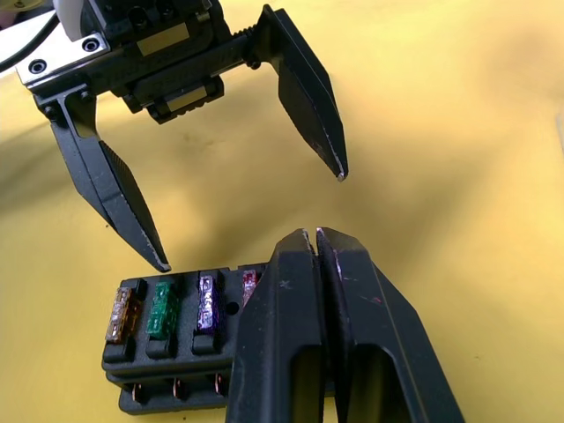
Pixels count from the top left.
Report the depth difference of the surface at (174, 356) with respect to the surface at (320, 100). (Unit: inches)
-0.8 inches
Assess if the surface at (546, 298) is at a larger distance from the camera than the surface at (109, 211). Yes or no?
yes
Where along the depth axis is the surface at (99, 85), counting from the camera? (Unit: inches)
5.2 inches
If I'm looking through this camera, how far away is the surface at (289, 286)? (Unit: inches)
2.7 inches
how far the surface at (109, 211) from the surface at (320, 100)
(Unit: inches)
3.4 inches
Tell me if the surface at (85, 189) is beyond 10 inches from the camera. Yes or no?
no
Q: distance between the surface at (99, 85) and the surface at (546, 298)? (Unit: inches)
7.6 inches
